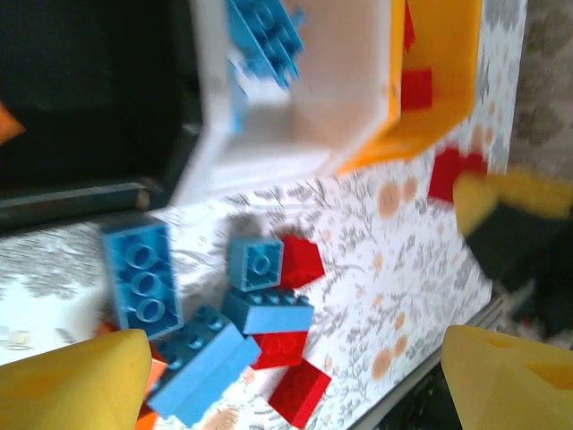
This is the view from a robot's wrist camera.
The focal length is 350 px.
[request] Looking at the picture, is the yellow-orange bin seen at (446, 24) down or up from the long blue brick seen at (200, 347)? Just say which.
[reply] up
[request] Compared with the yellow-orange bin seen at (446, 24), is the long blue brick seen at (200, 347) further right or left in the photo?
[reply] left
